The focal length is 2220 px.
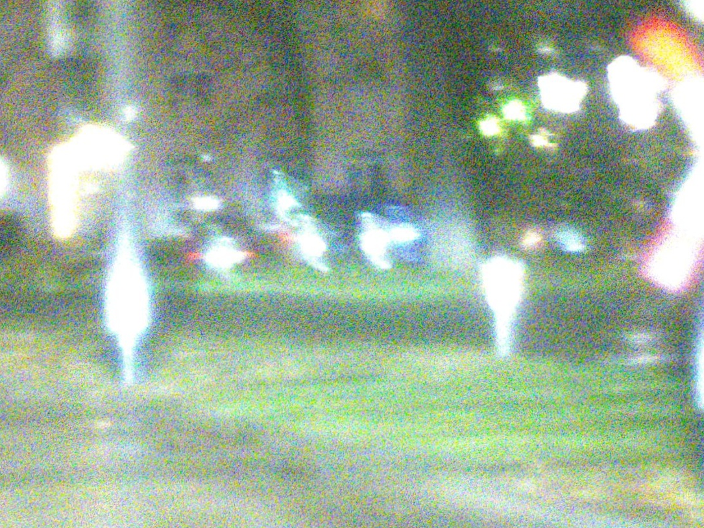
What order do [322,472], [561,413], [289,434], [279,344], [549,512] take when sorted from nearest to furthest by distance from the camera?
1. [549,512]
2. [322,472]
3. [289,434]
4. [561,413]
5. [279,344]

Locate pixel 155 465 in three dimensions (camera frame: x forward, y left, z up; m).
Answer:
(12.83, 1.14, -1.16)

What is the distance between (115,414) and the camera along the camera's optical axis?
1602 centimetres

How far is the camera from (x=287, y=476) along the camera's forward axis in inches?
483

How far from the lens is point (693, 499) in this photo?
10537 millimetres

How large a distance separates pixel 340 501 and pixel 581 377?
24.0 ft

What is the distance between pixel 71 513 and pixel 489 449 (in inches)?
119

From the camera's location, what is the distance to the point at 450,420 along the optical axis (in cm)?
1514

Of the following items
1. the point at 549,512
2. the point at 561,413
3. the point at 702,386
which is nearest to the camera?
the point at 549,512

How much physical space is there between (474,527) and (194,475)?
2331mm

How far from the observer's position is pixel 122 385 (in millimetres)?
17715

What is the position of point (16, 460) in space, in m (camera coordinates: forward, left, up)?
(13.11, 1.98, -1.15)

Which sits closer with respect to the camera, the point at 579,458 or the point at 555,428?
the point at 579,458

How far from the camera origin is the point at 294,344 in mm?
21674

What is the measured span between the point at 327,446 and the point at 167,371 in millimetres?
4738

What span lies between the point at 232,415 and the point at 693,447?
3.73m

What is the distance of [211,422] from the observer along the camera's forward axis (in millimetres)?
15206

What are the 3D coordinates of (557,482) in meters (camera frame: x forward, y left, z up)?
(10.67, -0.98, -1.03)

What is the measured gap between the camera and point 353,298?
28.7m

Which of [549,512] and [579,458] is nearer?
[549,512]

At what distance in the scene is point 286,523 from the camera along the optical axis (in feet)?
34.7

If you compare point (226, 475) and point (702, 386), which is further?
point (702, 386)

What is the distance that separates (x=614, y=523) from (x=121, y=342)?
41.1ft
